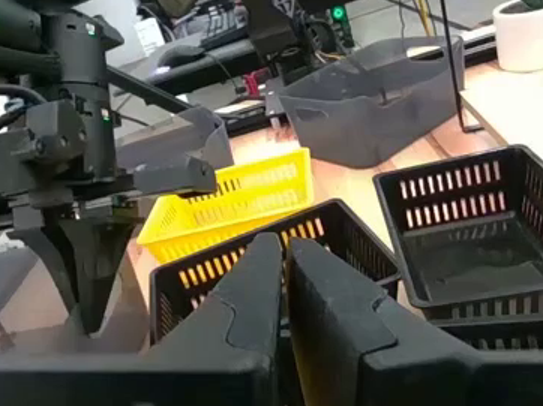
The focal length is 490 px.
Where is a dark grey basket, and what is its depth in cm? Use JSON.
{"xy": [369, 104], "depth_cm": 50.6}
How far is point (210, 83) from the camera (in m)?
1.037
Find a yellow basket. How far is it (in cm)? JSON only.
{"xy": [266, 188], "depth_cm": 49.2}
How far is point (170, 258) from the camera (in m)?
0.418
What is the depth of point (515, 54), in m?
0.609
